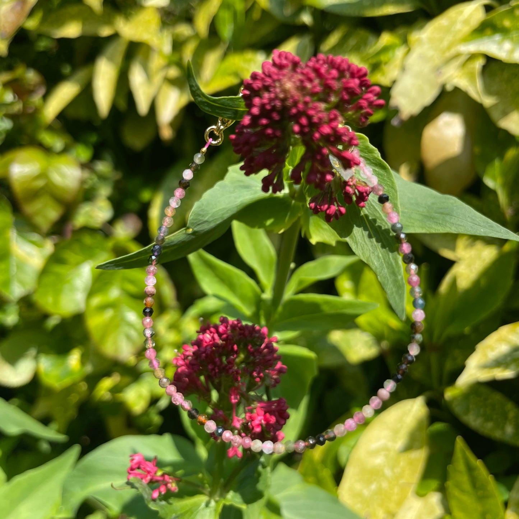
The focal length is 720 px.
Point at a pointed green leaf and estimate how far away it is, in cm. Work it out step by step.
Location: (226, 282)
Opposite edges: (189, 255), (258, 306)
Size in pixels = sqrt((258 - 189)**2 + (306 - 255)**2) = 86 px
Real size ~ 2.3 cm
Distance = focal length * real size / size in pixels = 720 * 2.3 / 86 = 19.3 cm
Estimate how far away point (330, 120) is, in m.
0.129
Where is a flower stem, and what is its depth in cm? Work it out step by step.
Location: (284, 263)
Opposite edges: (272, 316), (298, 218)
Size in pixels = sqrt((298 - 272)**2 + (316 - 218)**2) = 101 px
Real size ~ 2.3 cm
Distance = focal length * real size / size in pixels = 720 * 2.3 / 101 = 16.4 cm
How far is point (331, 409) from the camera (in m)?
0.249
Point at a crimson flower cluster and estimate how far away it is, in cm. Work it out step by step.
Location: (307, 120)
Opposite edges: (293, 55), (329, 220)
Size in pixels = sqrt((329 - 293)**2 + (220 - 55)**2) = 169 px
Real size ~ 3.1 cm
Distance = focal length * real size / size in pixels = 720 * 3.1 / 169 = 13.2 cm
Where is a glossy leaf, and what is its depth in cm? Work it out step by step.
Location: (115, 468)
Opposite edges: (63, 498), (191, 444)
Size in pixels = sqrt((191 - 63)**2 + (498 - 444)**2) = 139 px
Real size ~ 3.6 cm
Distance = focal length * real size / size in pixels = 720 * 3.6 / 139 = 18.6 cm
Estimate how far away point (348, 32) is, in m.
0.225
